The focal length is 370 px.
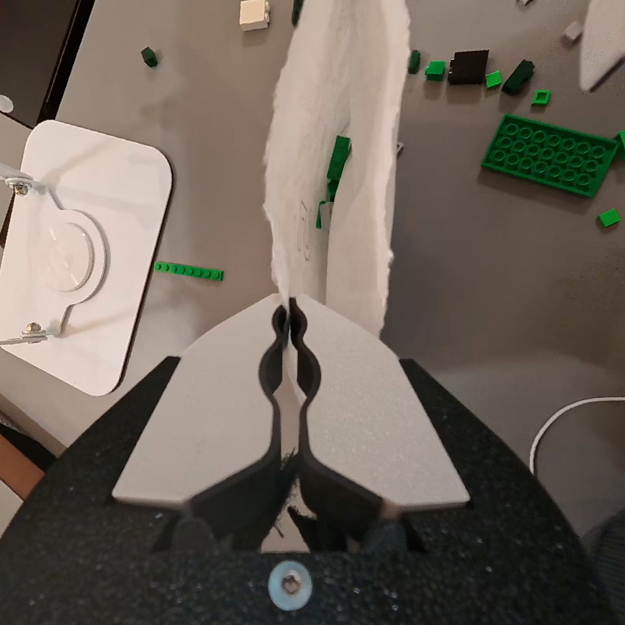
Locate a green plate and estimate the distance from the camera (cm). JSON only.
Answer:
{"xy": [547, 154], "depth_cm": 24.1}

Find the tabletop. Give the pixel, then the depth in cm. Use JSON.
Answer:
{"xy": [564, 313], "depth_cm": 24.2}

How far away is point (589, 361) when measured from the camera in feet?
0.785

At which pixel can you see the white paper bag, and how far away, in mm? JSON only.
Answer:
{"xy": [342, 72], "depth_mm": 132}

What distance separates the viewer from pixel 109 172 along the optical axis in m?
0.319

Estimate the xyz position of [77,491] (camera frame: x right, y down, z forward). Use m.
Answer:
(-0.041, 0.031, 0.061)

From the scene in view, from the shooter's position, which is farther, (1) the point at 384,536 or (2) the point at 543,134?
(2) the point at 543,134

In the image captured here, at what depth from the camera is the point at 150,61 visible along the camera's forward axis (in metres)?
0.304

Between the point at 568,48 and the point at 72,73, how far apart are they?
38.4 cm

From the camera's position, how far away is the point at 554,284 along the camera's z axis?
0.799ft

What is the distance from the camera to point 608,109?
0.774ft

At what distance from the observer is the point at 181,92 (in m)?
0.304

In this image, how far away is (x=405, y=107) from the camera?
0.263 metres

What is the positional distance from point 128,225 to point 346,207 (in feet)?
0.829

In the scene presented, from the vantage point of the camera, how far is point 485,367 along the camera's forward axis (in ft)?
0.831

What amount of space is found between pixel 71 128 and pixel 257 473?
0.386 m

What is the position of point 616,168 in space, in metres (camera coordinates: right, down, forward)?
(0.175, -0.083, 0.235)

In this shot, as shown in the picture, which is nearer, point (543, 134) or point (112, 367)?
point (543, 134)

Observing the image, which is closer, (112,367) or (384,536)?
(384,536)

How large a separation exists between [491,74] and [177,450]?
283 mm
